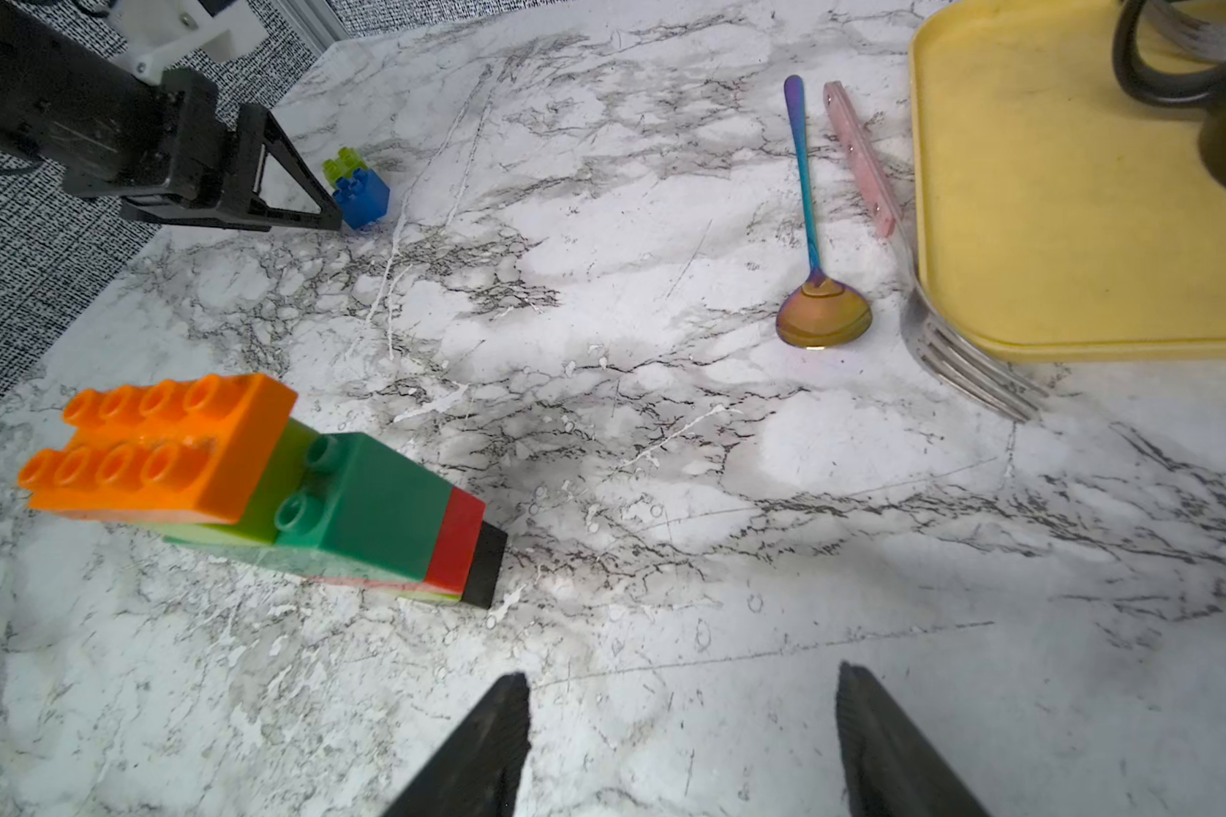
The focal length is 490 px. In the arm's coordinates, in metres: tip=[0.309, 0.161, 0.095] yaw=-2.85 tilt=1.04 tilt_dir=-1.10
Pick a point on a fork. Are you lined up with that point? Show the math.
Fork: pixel (972, 374)
Spot straight below the gripper: (754, 723)
Error right in the picture ≈ 0.094 m
Error up in the picture ≈ 0.108 m
Picture right, in the arm's axes = (cos(yaw), sin(yaw)) = (cos(-2.85), sin(-2.85)) = (-0.958, -0.287)
Picture up, in the arm's axes = (-sin(yaw), cos(yaw)) = (0.287, -0.958)
Move = error right × picture right + error up × picture up = 0.094 × (-0.958, -0.287) + 0.108 × (0.287, -0.958) = (-0.059, -0.130) m
New position = tip + move = (0.309, 0.161) + (-0.059, -0.130) = (0.250, 0.031) m
Distance to move = √((-0.059)² + (-0.130)²) = 0.143 m
Lined up (within 0.02 m)? 0.143 ≥ 0.02, so no
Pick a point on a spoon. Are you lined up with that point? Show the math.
Spoon: pixel (821, 303)
Spot straight below the gripper: (754, 723)
Error right in the picture ≈ 0.044 m
Error up in the picture ≈ 0.147 m
Picture right, in the arm's axes = (cos(yaw), sin(yaw)) = (cos(-2.85), sin(-2.85)) = (-0.958, -0.287)
Picture up, in the arm's axes = (-sin(yaw), cos(yaw)) = (0.287, -0.958)
Move = error right × picture right + error up × picture up = 0.044 × (-0.958, -0.287) + 0.147 × (0.287, -0.958) = (0.000, -0.153) m
New position = tip + move = (0.309, 0.161) + (0.000, -0.153) = (0.309, 0.008) m
Distance to move = √(0.000² + (-0.153)²) = 0.153 m
Lined up (within 0.02 m)? 0.153 ≥ 0.02, so no
